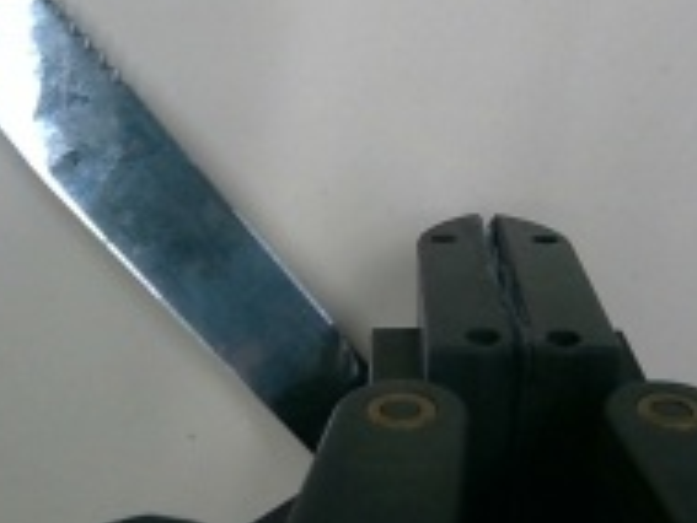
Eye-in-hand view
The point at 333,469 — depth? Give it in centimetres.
6.4
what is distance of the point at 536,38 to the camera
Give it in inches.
4.3
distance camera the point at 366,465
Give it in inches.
2.5
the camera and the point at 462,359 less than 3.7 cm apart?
nope
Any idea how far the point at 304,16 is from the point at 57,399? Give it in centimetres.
5.9
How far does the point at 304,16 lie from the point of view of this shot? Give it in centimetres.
10.7
